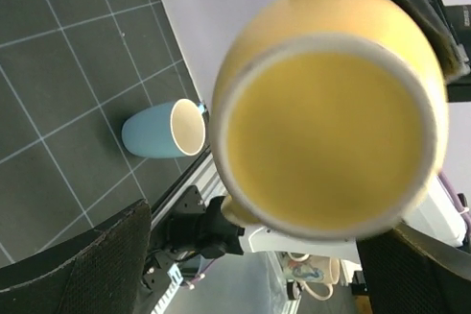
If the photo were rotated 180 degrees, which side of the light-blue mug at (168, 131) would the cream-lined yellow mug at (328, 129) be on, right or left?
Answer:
left
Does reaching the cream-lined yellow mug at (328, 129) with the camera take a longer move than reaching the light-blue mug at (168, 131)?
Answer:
no
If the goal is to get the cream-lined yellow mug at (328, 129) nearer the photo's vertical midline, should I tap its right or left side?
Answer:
right
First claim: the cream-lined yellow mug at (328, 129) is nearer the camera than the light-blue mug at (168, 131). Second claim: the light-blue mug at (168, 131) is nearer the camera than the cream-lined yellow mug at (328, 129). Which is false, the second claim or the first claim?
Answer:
the second claim
